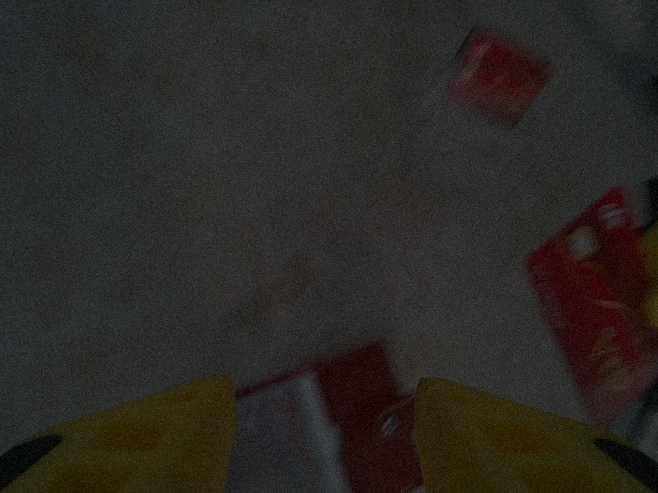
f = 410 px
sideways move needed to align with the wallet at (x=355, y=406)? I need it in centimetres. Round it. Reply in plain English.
The lateral shift required before the jaws line up with the wallet at (x=355, y=406) is 2 cm right.
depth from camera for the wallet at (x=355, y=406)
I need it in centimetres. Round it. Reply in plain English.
The wallet at (x=355, y=406) appears at a camera distance of 28 cm.
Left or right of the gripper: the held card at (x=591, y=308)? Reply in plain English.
To line up with the held card at (x=591, y=308), the gripper must shift right.
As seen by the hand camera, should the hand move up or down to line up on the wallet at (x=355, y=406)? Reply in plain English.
In the wrist camera image, pointing straight at the wallet at (x=355, y=406) requires the gripper to move down.
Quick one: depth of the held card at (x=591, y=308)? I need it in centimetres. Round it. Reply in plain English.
Relative to the camera, the held card at (x=591, y=308) sits at a depth of 15 cm.
